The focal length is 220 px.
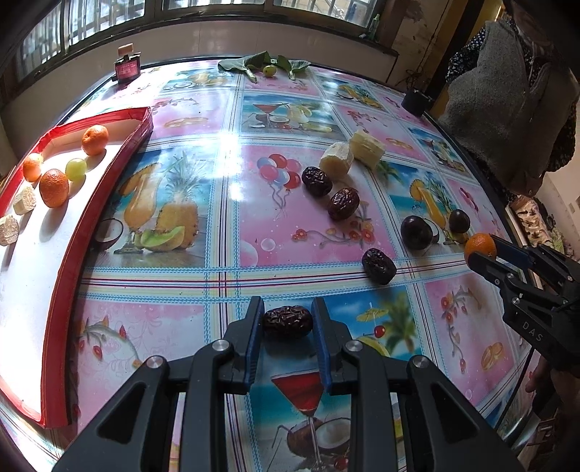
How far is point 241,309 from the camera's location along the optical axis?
0.413ft

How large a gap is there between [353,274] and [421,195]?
0.499ft

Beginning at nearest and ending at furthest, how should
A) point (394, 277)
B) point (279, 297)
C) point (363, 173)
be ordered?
point (279, 297), point (394, 277), point (363, 173)

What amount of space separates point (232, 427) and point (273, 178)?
0.600ft

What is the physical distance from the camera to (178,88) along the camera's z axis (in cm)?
26.6

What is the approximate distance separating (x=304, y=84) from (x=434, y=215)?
1.053 ft

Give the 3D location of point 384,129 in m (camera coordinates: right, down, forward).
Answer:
(0.153, -0.183, 0.295)

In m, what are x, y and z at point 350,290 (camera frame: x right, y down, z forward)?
(0.043, 0.031, 0.146)

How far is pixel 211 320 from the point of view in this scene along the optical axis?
4.70 inches

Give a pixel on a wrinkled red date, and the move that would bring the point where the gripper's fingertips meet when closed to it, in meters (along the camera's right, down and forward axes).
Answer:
(287,321), offset (0.000, 0.004, -0.021)

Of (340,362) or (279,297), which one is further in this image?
(279,297)

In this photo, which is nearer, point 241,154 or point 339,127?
point 241,154

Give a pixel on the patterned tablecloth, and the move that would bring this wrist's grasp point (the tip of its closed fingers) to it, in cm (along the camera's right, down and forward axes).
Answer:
[232,203], offset (-4.1, -6.6, 3.2)

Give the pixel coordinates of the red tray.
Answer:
[58,287]

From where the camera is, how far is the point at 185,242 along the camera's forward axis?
0.140 m

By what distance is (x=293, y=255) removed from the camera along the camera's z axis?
0.495 ft

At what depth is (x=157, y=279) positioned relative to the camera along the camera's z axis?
0.124m

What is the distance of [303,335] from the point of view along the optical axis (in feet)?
0.375

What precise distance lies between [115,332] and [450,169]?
1.532ft

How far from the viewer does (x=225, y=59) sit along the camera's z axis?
1.172 feet
